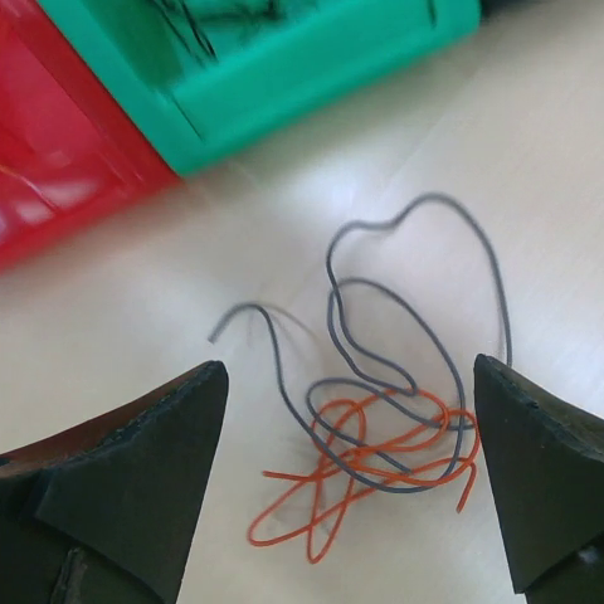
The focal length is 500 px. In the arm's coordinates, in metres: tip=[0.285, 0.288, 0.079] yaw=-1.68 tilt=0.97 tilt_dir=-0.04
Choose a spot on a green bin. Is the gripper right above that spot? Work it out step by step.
Green bin: pixel (200, 103)
Going straight down, the gripper lands at: (367, 365)
Offset right in the image ≈ -0.051 m
Offset up in the image ≈ 0.091 m
Image right, in the arm's axes = (cos(yaw), sin(yaw)) = (cos(-1.68), sin(-1.68)) = (-0.109, -0.994)
Image up, in the arm's axes = (-sin(yaw), cos(yaw)) = (0.994, -0.109)
Move = offset right × image right + offset up × image up = -0.051 × (-0.109, -0.994) + 0.091 × (0.994, -0.109) = (0.096, 0.041) m
Goal = tip + move = (0.285, 0.288) + (0.096, 0.041) = (0.381, 0.329) m
Distance to move = √(0.096² + 0.041²) = 0.104 m
Lined up (within 0.02 m)? 0.104 ≥ 0.02, so no
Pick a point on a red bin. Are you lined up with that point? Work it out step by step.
Red bin: pixel (54, 157)
Going straight down, the gripper lands at: (367, 365)
Offset right in the image ≈ -0.103 m
Offset up in the image ≈ 0.073 m
Image right, in the arm's axes = (cos(yaw), sin(yaw)) = (cos(-1.68), sin(-1.68)) = (-0.109, -0.994)
Image up, in the arm's axes = (-sin(yaw), cos(yaw)) = (0.994, -0.109)
Move = offset right × image right + offset up × image up = -0.103 × (-0.109, -0.994) + 0.073 × (0.994, -0.109) = (0.084, 0.094) m
Goal = tip + move = (0.285, 0.288) + (0.084, 0.094) = (0.369, 0.382) m
Distance to move = √(0.084² + 0.094²) = 0.126 m
Lined up (within 0.02 m)? 0.126 ≥ 0.02, so no
